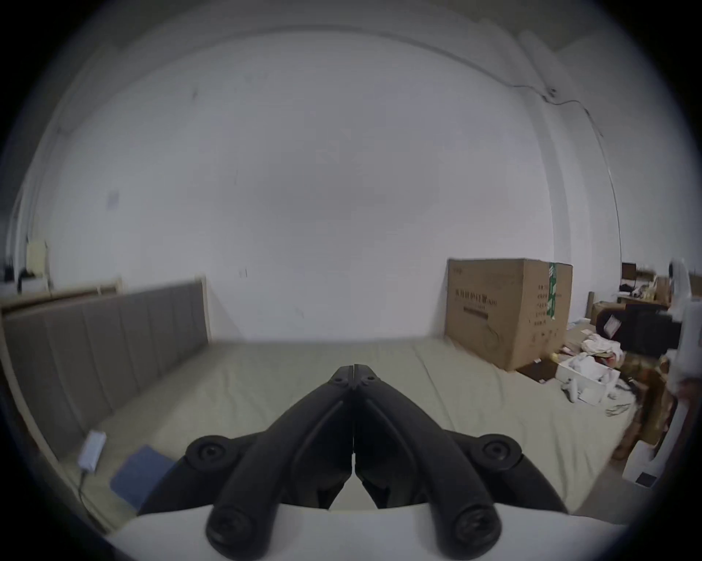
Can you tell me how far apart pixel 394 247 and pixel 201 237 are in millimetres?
1168

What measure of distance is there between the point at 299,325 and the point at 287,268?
33.5cm

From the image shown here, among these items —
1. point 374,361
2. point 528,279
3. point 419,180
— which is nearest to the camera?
point 528,279

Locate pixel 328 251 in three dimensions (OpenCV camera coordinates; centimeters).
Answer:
(-12.8, -16.8, 113.8)

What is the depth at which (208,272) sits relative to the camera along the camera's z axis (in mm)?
1046

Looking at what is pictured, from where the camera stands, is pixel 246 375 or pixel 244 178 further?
pixel 244 178

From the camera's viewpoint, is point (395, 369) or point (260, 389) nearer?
point (260, 389)

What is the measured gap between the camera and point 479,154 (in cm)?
121.5

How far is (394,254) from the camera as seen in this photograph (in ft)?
3.912

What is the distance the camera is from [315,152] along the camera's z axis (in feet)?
3.518

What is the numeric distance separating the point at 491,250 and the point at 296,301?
1386 mm

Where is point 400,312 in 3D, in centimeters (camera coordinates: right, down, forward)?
(29.8, 19.0, 122.6)

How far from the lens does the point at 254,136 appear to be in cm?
100.5

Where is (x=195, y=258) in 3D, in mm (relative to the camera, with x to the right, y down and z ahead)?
(-945, -140, 1025)

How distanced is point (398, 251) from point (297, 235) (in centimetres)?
58.6

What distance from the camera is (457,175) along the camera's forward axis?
120.5cm

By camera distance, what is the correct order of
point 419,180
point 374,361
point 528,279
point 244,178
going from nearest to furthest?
point 528,279 < point 374,361 < point 244,178 < point 419,180

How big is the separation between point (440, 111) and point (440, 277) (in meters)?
1.283

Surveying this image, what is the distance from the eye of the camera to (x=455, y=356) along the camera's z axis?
2.982 feet

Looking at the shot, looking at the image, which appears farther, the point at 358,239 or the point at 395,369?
the point at 358,239

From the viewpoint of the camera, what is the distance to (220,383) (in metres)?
0.618

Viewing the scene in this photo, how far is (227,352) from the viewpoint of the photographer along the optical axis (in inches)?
35.63

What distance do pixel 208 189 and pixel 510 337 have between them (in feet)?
5.858
